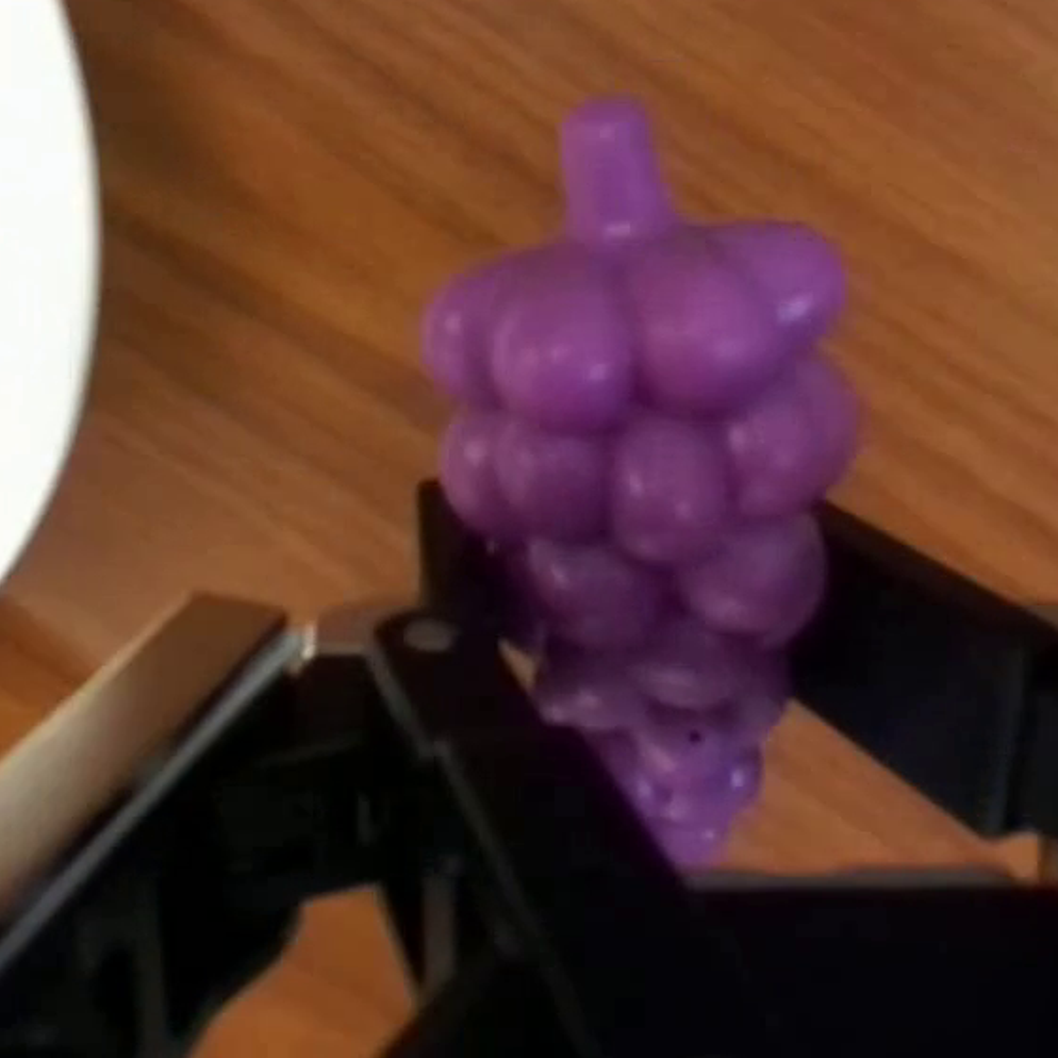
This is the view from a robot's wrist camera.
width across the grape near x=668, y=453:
0.5 in
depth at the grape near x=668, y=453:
5.8 in
